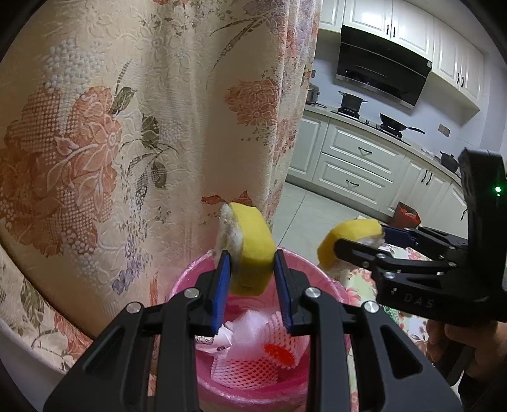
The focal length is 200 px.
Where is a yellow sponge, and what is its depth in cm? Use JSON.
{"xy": [243, 230], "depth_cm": 12.2}
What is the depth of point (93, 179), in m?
0.080
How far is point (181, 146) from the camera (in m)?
0.185
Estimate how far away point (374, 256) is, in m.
0.123
